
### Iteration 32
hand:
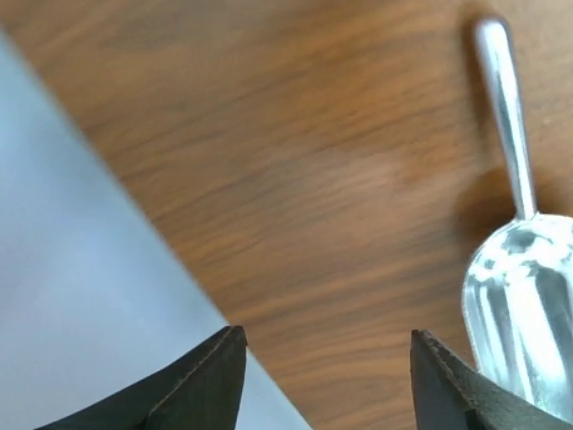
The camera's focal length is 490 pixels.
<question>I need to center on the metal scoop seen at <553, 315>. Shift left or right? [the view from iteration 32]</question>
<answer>I'd say right.</answer>
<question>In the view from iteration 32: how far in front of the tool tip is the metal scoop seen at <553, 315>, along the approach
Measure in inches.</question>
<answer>That'd be 1.3 in.</answer>

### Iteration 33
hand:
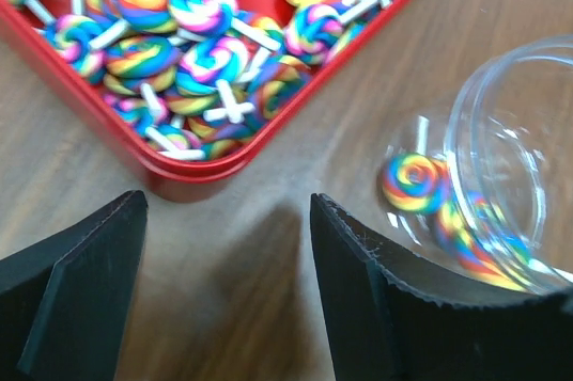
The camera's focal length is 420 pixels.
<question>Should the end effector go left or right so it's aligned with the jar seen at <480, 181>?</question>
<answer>Looks like right.</answer>
